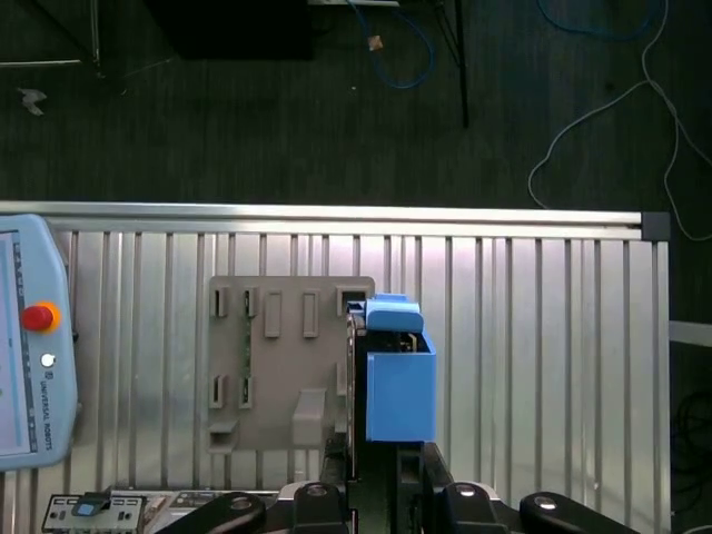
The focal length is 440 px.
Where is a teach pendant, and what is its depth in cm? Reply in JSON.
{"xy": [28, 346], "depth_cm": 50.6}
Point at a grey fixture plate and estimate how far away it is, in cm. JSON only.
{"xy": [279, 356], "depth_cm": 54.8}
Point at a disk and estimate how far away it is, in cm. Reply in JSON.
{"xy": [397, 379], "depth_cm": 12.2}
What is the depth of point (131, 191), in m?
1.36
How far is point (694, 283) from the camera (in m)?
1.45
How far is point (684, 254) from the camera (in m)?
1.45
